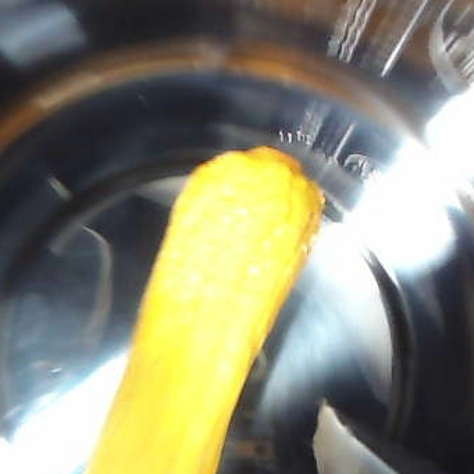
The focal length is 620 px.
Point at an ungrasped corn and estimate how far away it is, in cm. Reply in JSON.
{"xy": [198, 371], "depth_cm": 15.1}
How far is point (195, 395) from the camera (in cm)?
15.0
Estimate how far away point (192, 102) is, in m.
0.213
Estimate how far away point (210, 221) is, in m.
0.157
